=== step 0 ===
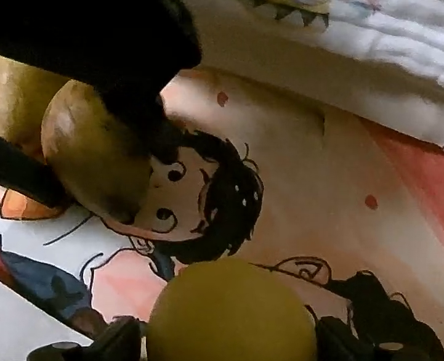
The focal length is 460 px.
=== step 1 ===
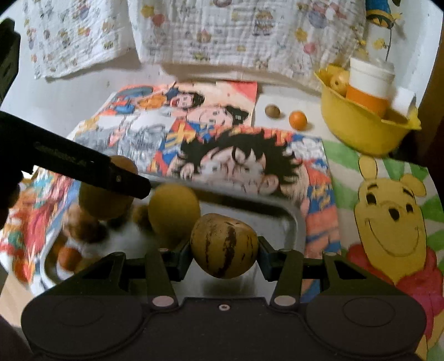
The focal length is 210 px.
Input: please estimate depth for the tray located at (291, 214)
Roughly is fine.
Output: about 0.23 metres
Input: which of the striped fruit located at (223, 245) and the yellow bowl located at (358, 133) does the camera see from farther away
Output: the yellow bowl
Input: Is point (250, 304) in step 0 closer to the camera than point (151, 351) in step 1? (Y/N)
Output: N
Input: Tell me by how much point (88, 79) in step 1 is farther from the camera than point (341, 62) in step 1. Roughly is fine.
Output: about 0.15 metres
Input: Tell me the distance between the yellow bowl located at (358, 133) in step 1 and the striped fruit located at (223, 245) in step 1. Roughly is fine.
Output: about 0.29 metres
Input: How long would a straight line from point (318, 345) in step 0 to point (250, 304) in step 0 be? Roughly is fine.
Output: about 0.02 metres
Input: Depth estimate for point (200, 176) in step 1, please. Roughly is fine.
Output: about 0.28 metres
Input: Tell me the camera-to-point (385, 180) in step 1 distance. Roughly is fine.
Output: about 0.27 metres
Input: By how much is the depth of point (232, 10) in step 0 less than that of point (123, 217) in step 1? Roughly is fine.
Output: 0.07 metres
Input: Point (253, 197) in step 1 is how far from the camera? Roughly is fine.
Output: about 0.24 metres
